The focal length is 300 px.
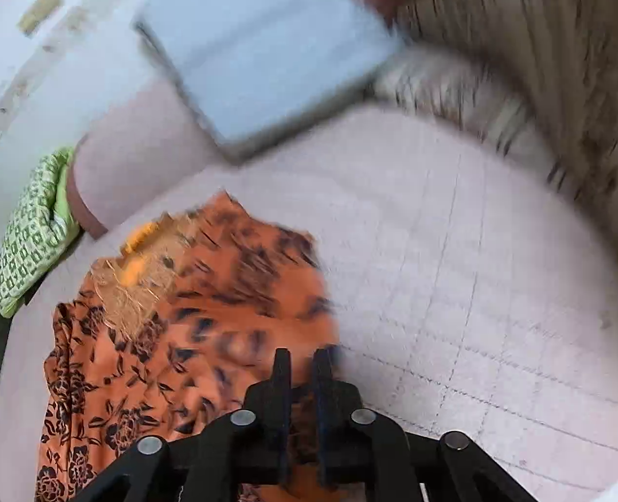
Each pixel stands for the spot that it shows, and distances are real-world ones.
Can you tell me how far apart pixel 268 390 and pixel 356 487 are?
0.531 ft

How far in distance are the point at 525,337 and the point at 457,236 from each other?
121 millimetres

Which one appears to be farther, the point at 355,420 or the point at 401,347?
the point at 401,347

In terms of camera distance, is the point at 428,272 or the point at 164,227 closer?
the point at 428,272

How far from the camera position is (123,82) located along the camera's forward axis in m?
0.684

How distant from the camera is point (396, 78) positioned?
42.4 centimetres

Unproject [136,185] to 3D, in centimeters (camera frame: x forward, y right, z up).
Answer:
(61.4, -39.8, 16.1)

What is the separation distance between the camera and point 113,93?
0.696m

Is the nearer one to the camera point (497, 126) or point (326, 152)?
point (497, 126)

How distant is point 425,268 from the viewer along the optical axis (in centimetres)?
26.8

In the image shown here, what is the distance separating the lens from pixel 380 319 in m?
0.254

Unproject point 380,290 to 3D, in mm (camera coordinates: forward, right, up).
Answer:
(272, 66, -35)

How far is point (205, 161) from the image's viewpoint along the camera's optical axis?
23.95 inches

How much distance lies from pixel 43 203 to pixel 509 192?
39.73 inches

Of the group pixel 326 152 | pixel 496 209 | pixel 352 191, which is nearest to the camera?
pixel 496 209

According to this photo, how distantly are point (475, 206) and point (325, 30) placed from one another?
1.254ft

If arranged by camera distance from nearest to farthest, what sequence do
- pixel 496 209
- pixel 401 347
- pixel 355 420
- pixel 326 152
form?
pixel 355 420
pixel 401 347
pixel 496 209
pixel 326 152

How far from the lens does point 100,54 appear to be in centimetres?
59.3

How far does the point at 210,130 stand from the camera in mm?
449

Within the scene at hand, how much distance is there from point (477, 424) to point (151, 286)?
416 mm

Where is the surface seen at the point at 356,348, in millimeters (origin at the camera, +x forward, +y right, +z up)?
(245, 41, -82)

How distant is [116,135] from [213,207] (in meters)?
0.413

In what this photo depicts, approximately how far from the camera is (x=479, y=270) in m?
0.245
